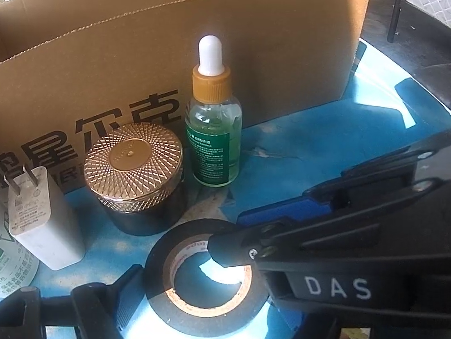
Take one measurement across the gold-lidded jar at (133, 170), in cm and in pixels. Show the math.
True size ≈ 6.7 cm
Endpoints: (131, 123), (137, 234)
Size in pixels = √((137 - 131)² + (234 - 123)²) = 111 px
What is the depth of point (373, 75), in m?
0.282
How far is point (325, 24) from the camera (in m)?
0.177
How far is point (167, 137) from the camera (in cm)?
17.2
